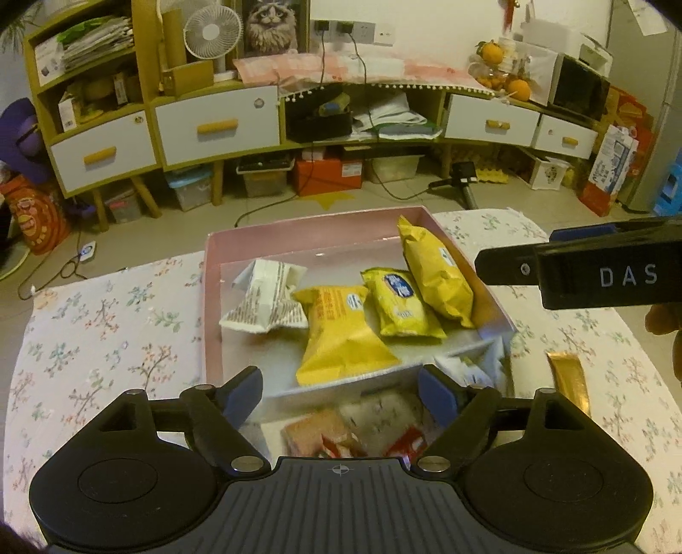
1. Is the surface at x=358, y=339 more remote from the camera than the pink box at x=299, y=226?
No.
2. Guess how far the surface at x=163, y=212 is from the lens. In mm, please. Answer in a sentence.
It's roughly 976 millimetres from the lens.
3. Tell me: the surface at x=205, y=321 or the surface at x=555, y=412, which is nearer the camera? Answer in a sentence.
The surface at x=555, y=412 sits closer.
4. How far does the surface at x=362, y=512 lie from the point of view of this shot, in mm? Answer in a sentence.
It's roughly 47 millimetres from the lens.
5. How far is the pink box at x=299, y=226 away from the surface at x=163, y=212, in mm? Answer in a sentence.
My estimate is 890 millimetres.
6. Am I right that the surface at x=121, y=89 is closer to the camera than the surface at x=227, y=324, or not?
No.
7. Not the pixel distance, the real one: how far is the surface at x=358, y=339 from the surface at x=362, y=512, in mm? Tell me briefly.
Best guess: 178 millimetres.
